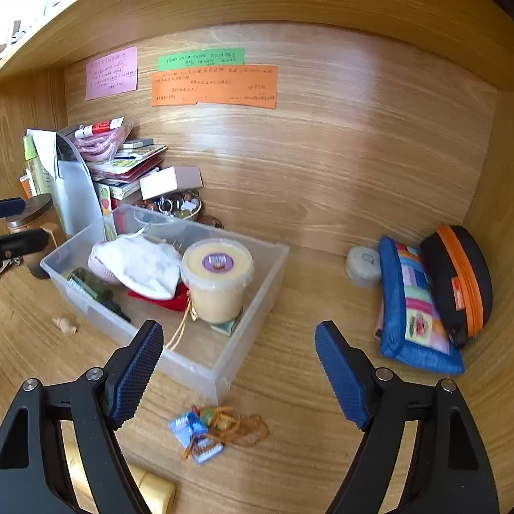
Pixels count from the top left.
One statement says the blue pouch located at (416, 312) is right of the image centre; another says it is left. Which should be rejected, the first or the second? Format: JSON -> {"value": "the second"}
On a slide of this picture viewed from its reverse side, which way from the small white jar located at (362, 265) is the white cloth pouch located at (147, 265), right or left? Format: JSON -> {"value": "right"}
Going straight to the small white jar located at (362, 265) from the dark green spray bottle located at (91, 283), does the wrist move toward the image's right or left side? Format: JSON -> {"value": "right"}
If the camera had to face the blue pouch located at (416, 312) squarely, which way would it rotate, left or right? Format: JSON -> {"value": "right"}
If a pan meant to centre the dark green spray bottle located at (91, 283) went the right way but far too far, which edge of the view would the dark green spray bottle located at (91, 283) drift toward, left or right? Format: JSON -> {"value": "right"}
